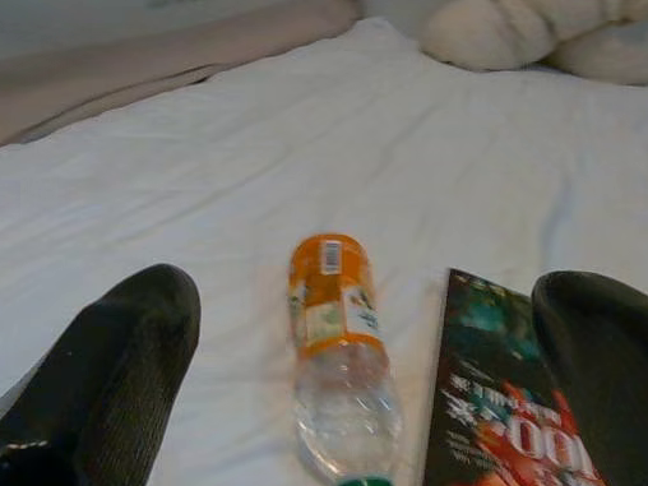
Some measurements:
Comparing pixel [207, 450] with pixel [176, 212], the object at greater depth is pixel [176, 212].
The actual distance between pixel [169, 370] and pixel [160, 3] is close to 75 cm.
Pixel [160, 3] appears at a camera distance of 72 cm.
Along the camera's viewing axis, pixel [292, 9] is 100 cm out.
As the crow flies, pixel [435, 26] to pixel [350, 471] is 94 cm.
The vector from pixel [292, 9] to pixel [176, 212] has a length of 70 cm.
